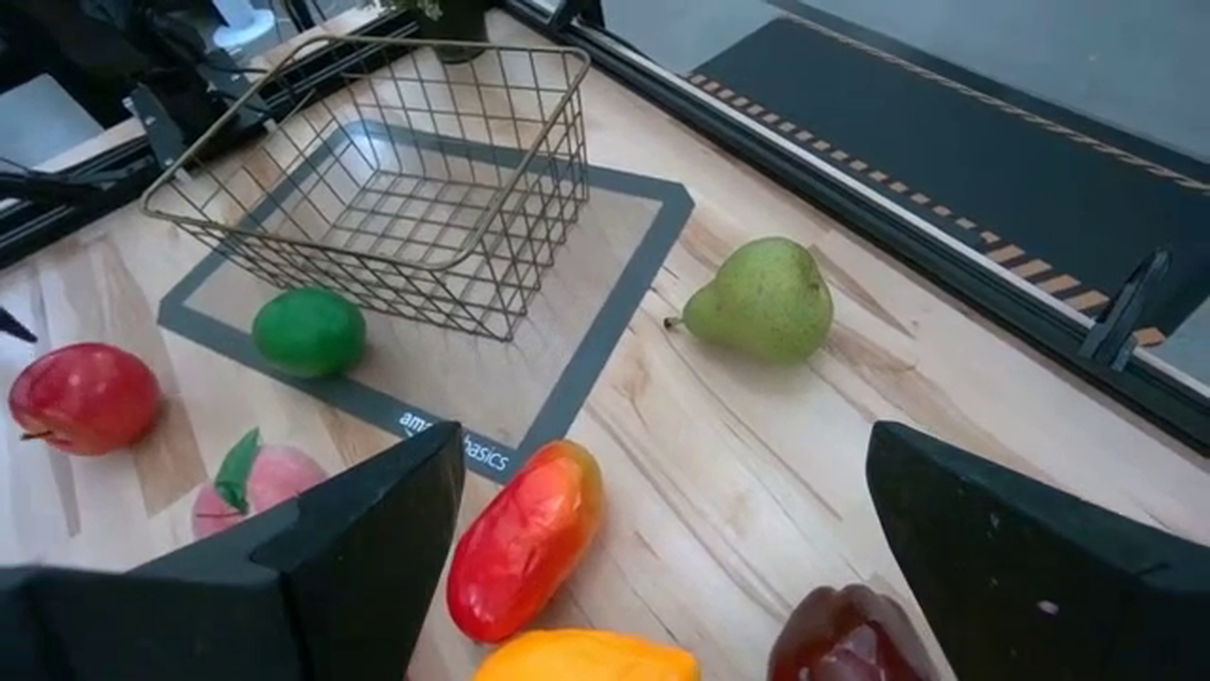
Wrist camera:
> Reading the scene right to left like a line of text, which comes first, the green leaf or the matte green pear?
the matte green pear
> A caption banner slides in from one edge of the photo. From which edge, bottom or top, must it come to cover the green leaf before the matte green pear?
bottom
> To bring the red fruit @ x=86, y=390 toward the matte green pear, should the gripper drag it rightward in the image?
yes
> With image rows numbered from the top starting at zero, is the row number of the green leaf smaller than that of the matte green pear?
no
